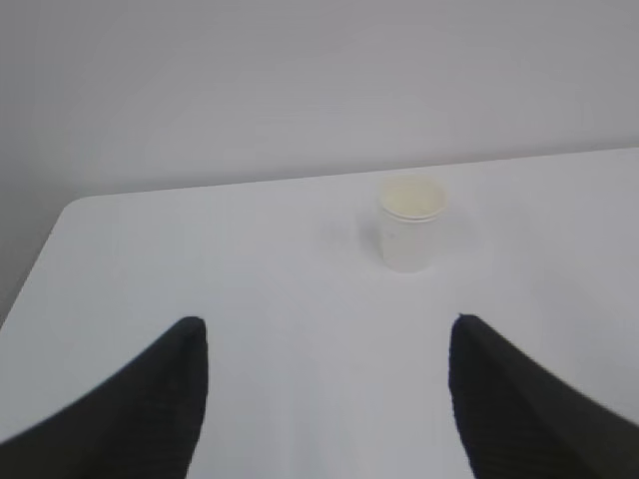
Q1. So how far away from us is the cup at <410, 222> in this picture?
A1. approximately 468 millimetres

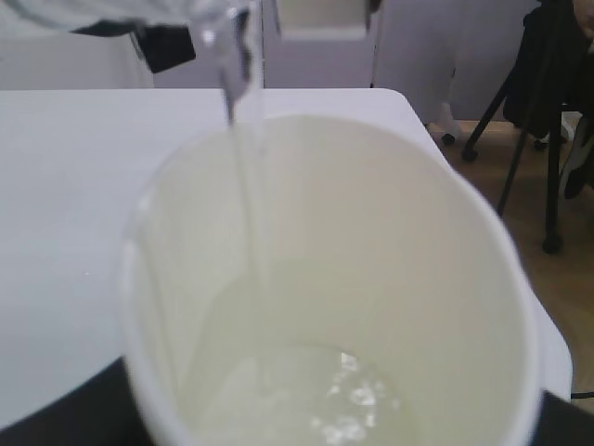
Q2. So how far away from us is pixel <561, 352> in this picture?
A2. approximately 255 millimetres

